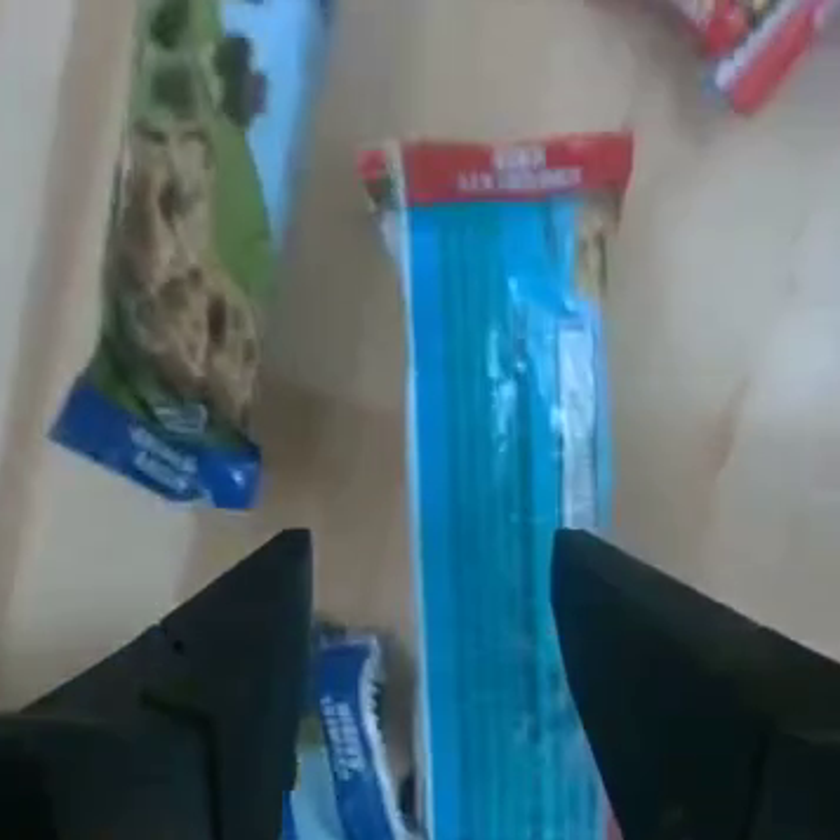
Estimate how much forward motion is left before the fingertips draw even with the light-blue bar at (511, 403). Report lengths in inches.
That'd be 0.6 in.

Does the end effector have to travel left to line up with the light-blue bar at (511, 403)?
No

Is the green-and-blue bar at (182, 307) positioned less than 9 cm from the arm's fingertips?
Yes

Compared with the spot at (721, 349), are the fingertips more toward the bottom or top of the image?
The fingertips are closer to the bottom edge than the spot at (721, 349).

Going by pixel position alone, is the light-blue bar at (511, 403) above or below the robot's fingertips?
The light-blue bar at (511, 403) appears above the robot's fingertips in the picture.

